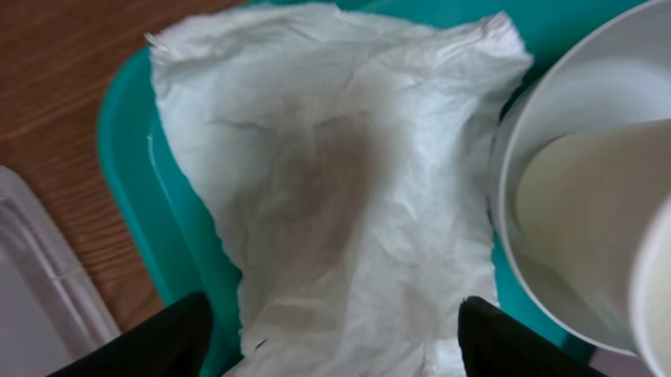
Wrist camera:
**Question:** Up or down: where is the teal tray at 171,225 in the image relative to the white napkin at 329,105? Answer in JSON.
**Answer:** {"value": "down"}

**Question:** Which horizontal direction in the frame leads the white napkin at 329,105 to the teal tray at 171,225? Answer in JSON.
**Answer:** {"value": "left"}

